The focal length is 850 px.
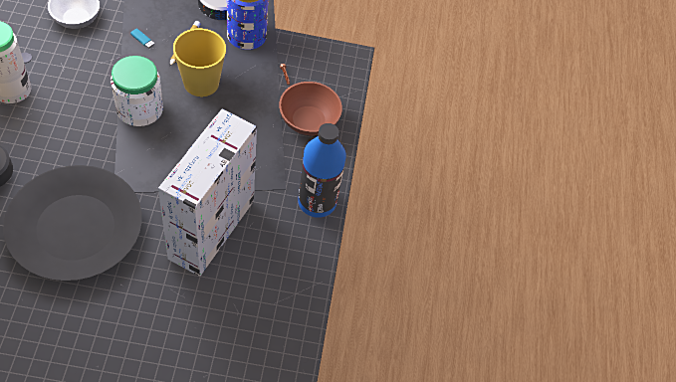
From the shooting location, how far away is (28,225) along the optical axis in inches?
53.06

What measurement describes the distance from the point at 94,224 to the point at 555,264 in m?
1.456

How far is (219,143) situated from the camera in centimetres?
121.9

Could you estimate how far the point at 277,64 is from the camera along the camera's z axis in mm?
1582

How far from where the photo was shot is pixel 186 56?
151.2cm

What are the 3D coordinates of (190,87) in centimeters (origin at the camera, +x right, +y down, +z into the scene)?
(-25.7, -18.2, 150.1)

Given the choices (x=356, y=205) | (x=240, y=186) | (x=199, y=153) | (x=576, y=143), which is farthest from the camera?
(x=576, y=143)

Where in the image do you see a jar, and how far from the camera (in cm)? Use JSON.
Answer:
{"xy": [136, 91], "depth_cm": 139.4}

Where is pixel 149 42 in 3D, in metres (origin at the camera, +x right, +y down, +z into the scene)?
(-0.342, -0.271, 1.568)

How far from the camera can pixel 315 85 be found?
1.518 m

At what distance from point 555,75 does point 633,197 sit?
49.6 cm

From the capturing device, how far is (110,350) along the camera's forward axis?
1.263 meters

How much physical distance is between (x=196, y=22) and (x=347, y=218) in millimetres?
950

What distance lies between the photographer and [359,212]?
2.430m

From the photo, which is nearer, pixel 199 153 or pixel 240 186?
pixel 199 153

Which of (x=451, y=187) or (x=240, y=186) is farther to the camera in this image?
(x=451, y=187)

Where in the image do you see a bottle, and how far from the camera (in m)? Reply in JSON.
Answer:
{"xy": [322, 172], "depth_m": 1.305}

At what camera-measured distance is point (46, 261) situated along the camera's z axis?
131.8 cm

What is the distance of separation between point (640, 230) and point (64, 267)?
5.806ft
